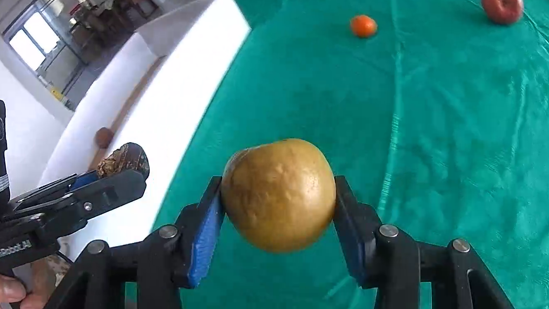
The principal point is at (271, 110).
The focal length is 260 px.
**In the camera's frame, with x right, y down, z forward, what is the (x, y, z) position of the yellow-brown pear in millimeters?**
(0, 29, 89)

